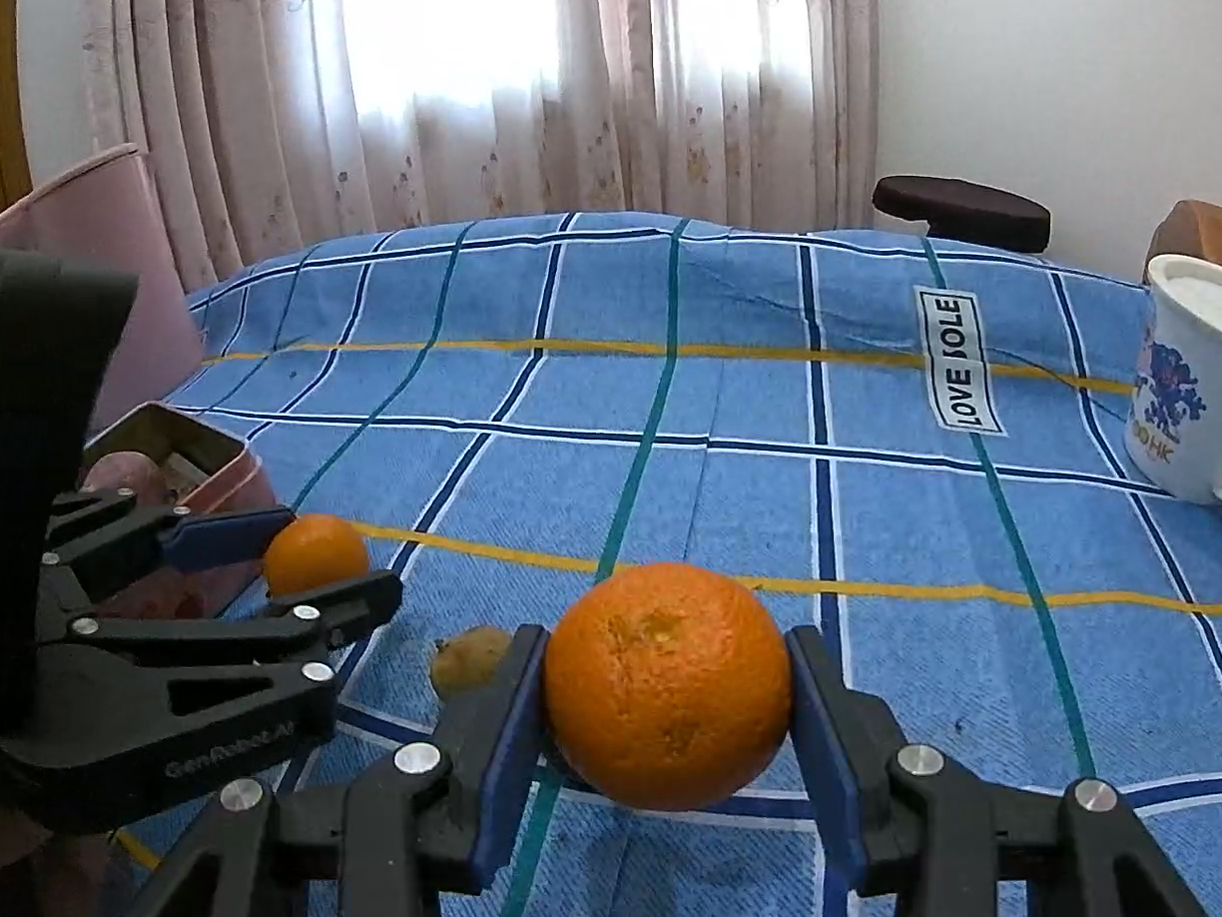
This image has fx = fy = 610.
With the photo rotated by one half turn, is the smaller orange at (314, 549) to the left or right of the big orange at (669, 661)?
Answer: right
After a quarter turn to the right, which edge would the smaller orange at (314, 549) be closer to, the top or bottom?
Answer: top
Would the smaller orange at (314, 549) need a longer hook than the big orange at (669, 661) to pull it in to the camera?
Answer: yes
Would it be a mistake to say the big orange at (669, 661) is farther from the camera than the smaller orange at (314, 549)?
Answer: yes
